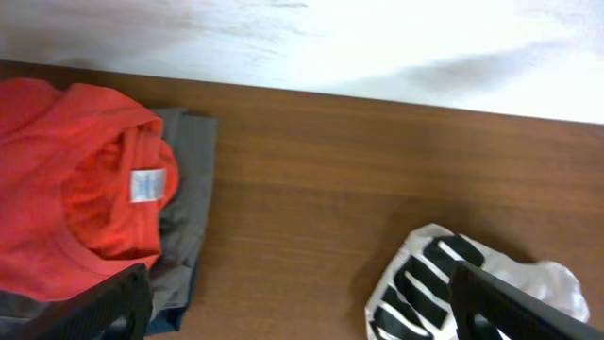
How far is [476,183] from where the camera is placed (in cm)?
46.0

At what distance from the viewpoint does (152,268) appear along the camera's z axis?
0.33m

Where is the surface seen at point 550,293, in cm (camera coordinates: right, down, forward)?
(27.4, 13.6, 33.6)

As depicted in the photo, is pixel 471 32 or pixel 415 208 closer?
pixel 471 32

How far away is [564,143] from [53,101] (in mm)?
711

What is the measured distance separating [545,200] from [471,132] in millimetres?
150

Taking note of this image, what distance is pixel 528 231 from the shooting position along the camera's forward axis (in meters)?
0.45

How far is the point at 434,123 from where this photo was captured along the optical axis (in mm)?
480

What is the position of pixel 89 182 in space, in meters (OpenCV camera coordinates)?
(-0.228, 0.013, 0.324)

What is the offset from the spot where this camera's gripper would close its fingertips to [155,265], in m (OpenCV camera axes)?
(-0.158, 0.069, 0.233)

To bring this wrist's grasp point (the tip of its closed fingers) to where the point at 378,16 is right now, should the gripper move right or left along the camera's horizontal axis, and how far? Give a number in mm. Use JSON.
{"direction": "right", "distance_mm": 81}

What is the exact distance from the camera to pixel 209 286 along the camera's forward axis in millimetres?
394

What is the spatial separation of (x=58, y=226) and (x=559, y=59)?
23.06 inches

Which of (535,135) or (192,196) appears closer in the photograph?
(192,196)

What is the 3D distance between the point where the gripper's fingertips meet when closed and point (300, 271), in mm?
328

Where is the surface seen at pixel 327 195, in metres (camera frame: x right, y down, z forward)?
(0.034, 0.035, 0.438)

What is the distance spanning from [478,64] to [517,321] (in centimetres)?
39.8

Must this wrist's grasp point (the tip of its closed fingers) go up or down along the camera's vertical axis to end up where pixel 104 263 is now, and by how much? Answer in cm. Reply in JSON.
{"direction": "down", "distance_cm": 5.6}

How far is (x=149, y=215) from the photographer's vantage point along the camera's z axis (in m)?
0.33

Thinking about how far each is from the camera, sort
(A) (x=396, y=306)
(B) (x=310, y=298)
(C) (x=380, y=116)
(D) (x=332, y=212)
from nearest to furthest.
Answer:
(A) (x=396, y=306)
(B) (x=310, y=298)
(D) (x=332, y=212)
(C) (x=380, y=116)

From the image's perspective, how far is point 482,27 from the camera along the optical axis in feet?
1.07

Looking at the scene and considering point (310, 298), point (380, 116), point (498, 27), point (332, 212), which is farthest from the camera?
point (380, 116)

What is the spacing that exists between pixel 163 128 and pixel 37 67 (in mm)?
254

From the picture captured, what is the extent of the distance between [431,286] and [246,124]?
327mm

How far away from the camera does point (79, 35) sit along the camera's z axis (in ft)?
1.27

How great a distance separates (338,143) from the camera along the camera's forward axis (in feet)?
1.51
